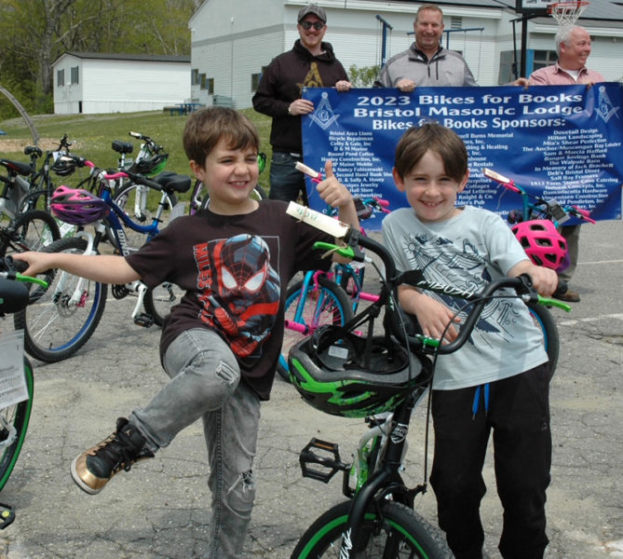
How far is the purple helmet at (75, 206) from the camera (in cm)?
542.6
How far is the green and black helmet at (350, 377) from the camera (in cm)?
228.7
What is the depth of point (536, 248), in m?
3.105
